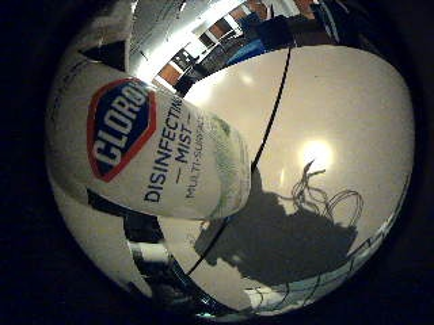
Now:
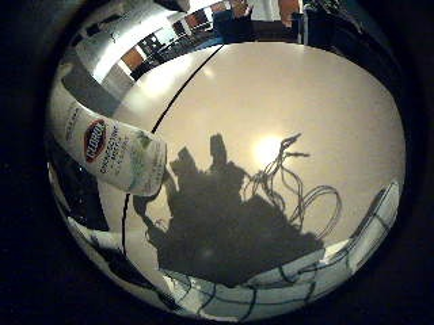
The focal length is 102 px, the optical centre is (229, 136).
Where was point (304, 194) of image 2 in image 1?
moved
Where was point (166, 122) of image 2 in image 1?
[283, 129]
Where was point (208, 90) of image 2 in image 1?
[318, 96]
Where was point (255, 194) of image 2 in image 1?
moved
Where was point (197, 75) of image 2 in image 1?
[290, 79]
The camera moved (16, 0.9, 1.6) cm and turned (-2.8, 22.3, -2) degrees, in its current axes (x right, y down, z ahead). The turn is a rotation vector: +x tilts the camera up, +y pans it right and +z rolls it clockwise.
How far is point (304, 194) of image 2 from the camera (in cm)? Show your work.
In image 1: it moved, so can't triangulate
Depth by eye ≈ 8.3 cm
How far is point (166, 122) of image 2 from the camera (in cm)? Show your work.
In image 1: (283, 129)
Lens distortion: too large to triangulate
Depth by eye ≈ 19.2 cm
